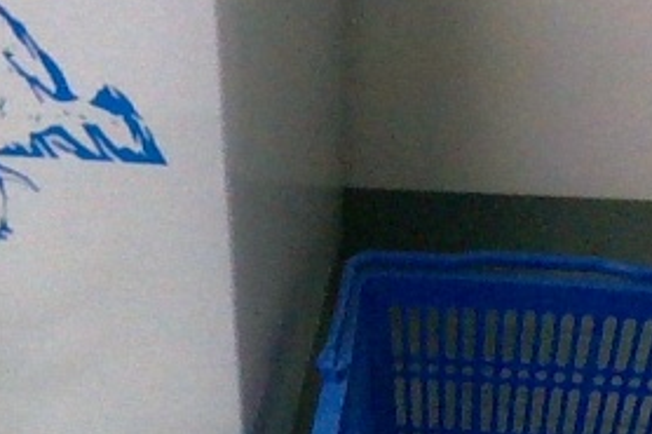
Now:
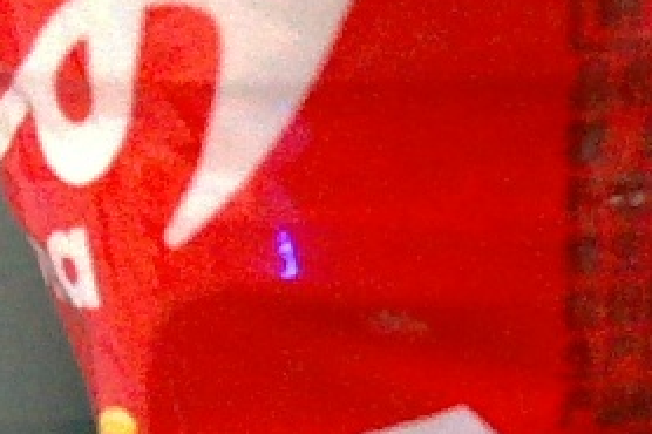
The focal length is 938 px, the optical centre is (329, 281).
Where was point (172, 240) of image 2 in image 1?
out of view
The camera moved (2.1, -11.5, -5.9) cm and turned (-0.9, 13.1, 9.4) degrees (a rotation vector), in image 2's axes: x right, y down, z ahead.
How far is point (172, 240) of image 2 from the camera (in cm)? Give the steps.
Same point in image 1: out of view, so can't triangulate
Estimated depth ≈ 5.8 cm
